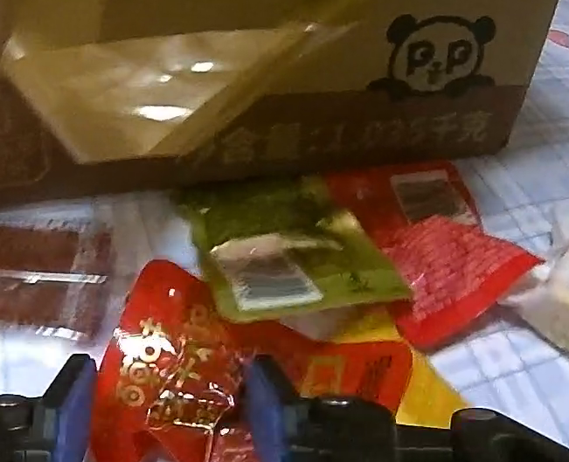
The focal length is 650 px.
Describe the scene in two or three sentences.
Several shiny packets in red, green and other colours lie on a pale checked surface in front of a brown cardboard box. The box has a panda face printed on it and a strip of shiny tape. Dark gripper fingers show along the bottom edge.
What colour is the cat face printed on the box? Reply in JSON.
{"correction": "The face on the box is a panda, not a cat", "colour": "black outline and markings on the brown box"}
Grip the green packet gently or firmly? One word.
Gently
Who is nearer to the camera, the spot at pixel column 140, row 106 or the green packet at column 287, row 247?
The spot at pixel column 140, row 106.
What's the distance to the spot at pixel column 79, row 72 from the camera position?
About 14.1 cm.
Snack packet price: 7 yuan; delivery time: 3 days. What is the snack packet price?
The snack packet price is 7 yuan.
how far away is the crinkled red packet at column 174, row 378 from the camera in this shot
About 15.1 cm.
